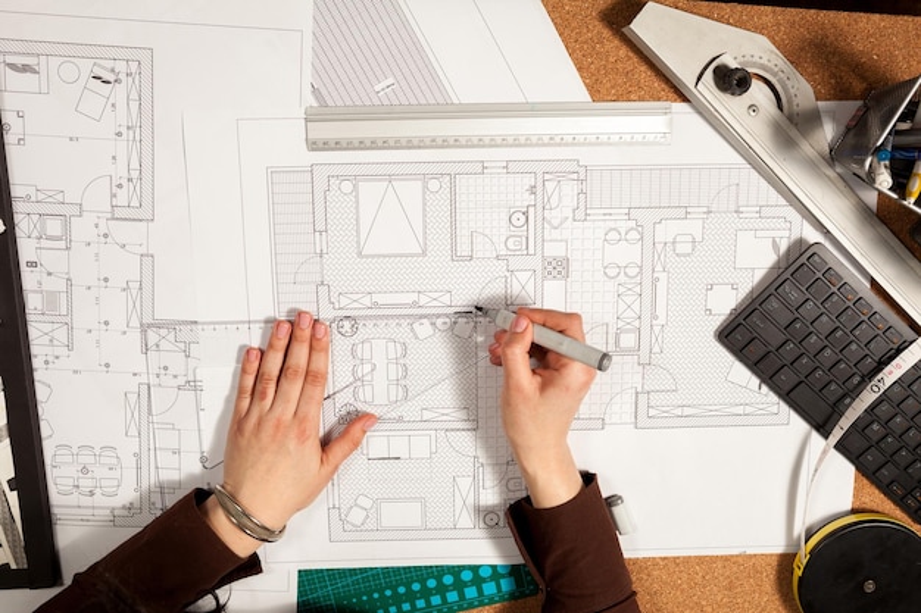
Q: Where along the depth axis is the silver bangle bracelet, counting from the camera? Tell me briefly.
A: About 70.0 cm.
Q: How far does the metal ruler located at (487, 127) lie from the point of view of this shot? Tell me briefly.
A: It's about 70.6 cm away.
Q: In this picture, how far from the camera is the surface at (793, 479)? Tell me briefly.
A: Looks like 75.5 cm.
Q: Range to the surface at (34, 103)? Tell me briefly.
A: I'd estimate 70.3 cm.
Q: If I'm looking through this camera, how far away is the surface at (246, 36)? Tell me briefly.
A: Approximately 69.6 cm.
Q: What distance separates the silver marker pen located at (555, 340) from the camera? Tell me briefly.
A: It's about 67.5 cm away.
